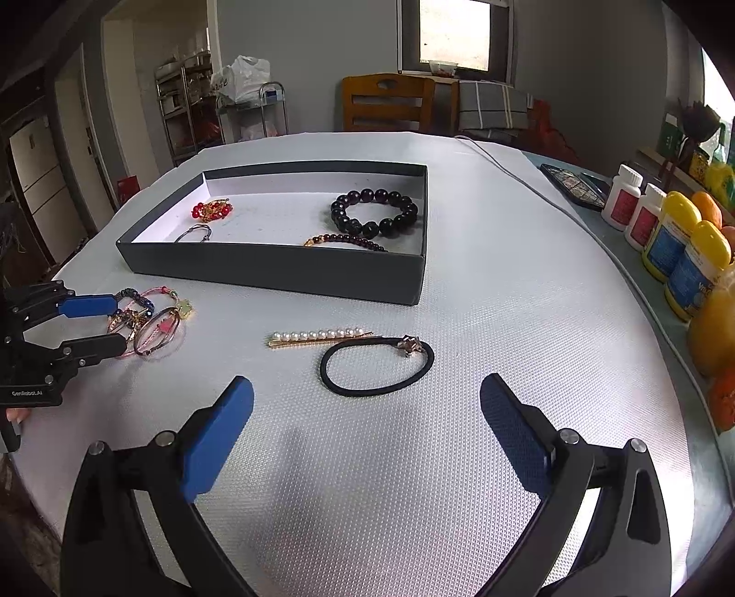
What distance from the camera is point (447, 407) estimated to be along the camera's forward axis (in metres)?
0.137

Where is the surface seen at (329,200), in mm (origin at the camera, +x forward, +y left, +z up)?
(294, 39, 110)

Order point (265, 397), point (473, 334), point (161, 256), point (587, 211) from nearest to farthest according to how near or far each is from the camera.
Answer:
point (265, 397)
point (473, 334)
point (161, 256)
point (587, 211)

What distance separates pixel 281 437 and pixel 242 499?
0.040m

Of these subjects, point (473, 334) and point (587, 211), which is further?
point (587, 211)

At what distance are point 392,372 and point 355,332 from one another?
3.3 centimetres

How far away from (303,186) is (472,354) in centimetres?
26.3

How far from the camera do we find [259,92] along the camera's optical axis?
0.912 m

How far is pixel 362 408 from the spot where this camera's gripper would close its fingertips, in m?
0.021

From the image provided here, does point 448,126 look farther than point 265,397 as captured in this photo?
Yes

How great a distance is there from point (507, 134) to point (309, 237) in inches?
43.50

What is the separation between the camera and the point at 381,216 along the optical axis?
266 millimetres

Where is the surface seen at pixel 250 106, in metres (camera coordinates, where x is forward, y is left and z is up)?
(0.948, 0.499, 0.854)

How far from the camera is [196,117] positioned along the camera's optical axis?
174.9 centimetres

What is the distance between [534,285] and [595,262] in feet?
0.374

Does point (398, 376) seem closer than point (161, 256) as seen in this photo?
Yes

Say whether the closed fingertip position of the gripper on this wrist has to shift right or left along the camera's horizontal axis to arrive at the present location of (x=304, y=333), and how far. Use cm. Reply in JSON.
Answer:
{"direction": "left", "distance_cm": 3.7}

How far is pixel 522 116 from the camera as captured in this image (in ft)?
2.704

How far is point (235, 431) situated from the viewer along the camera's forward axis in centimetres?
8.8

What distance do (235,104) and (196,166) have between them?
72.9 centimetres

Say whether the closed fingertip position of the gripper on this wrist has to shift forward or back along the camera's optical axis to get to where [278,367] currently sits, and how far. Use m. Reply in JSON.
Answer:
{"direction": "forward", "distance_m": 0.027}

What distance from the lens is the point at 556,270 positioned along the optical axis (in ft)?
0.697

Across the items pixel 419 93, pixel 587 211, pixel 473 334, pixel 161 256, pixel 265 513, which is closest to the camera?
pixel 265 513

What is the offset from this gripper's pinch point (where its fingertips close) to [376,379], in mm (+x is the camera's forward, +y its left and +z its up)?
(21, -6, -6)

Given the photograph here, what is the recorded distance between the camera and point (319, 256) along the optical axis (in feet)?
0.552

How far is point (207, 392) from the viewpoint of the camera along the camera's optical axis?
0.142 meters

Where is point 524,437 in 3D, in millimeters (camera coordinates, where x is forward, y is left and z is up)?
(70, -49, -42)
